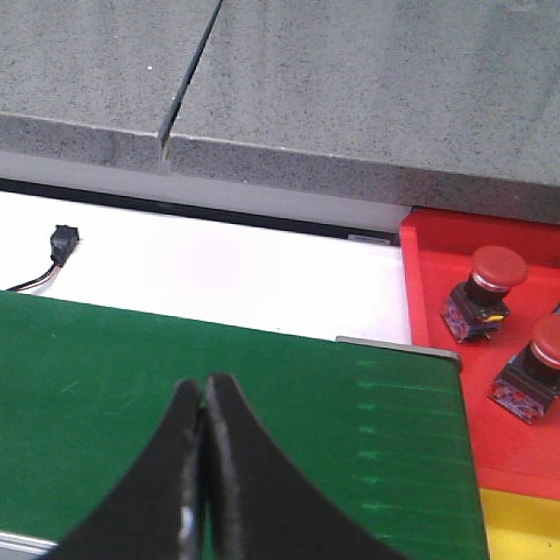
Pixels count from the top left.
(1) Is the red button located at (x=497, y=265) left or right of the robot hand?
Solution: right
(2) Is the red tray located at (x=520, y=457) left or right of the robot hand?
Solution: right
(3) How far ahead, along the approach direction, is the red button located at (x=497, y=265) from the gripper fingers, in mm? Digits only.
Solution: 286
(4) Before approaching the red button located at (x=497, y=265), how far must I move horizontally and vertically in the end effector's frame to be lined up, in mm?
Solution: 205 right, 71 down
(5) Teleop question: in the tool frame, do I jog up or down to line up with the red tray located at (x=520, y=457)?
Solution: down
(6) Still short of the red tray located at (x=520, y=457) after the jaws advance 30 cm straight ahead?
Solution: no
